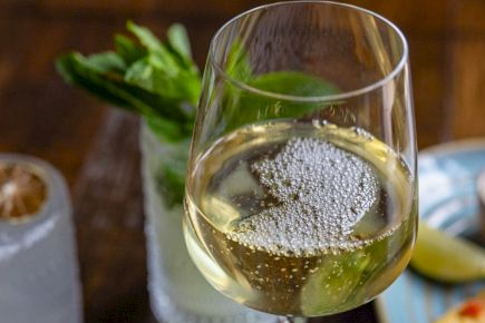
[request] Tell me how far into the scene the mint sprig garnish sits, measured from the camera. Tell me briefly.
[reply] The camera is 68.2 centimetres from the mint sprig garnish.
